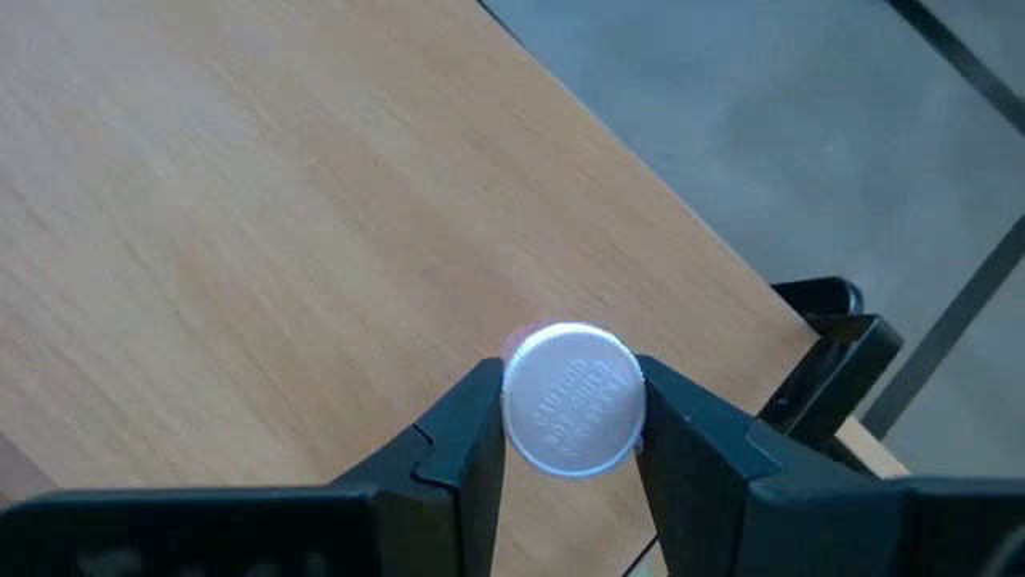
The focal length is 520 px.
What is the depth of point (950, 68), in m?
1.332
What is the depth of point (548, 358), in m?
0.093
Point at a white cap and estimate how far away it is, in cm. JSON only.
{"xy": [574, 379], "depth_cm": 9.2}
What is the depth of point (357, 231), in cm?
16.6
